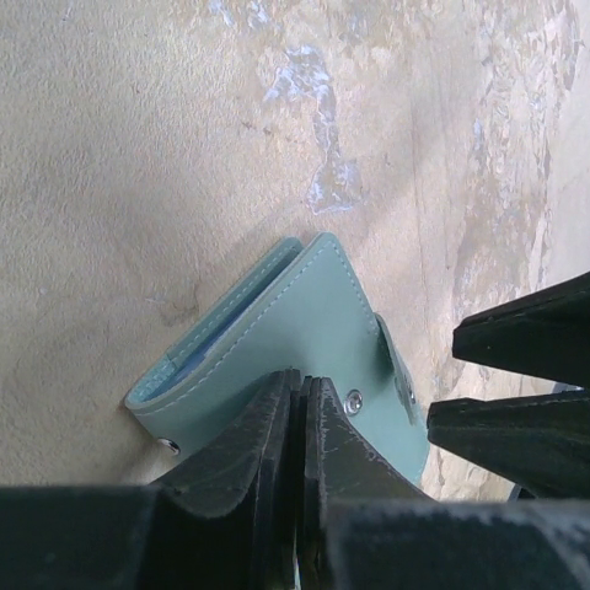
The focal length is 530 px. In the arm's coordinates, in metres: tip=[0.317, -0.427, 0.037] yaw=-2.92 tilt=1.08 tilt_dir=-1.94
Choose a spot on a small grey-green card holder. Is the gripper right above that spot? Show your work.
Small grey-green card holder: pixel (294, 320)
Spot straight below the gripper: (302, 384)
Gap right in the image ≈ 0.002 m
Gap up in the image ≈ 0.018 m
Image right, in the arm's axes = (cos(yaw), sin(yaw)) = (cos(-2.92), sin(-2.92)) = (-0.976, -0.220)
Image up, in the arm's axes = (-sin(yaw), cos(yaw)) = (0.220, -0.976)
Move = gap right * image right + gap up * image up = 0.002 * (-0.976, -0.220) + 0.018 * (0.220, -0.976) = (0.002, -0.018) m
New position = tip + move = (0.317, -0.427) + (0.002, -0.018) = (0.319, -0.445) m
Distance to move = sqrt(0.002^2 + (-0.018)^2) = 0.018 m
Lined up (within 0.02 m)? 0.018 < 0.02, so yes
